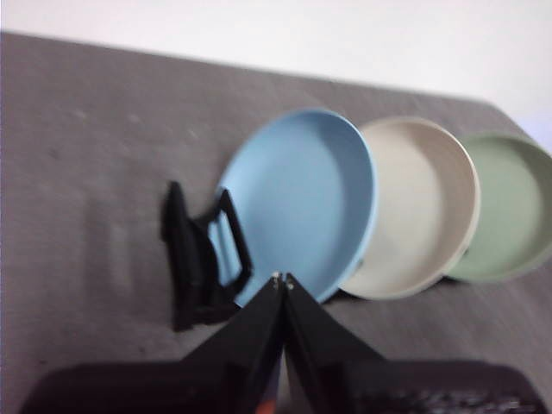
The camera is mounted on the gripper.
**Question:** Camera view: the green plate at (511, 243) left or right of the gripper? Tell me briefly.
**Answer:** Right!

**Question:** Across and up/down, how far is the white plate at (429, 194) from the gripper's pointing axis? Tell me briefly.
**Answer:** Go 15.5 cm to the right and 6.0 cm down.

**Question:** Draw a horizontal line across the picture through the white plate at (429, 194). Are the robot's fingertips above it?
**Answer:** No.

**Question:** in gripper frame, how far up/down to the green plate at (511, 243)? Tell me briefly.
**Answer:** Move 13.5 cm down.

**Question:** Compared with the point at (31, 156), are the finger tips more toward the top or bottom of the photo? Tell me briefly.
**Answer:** The finger tips are closer to the bottom edge than the point at (31, 156).

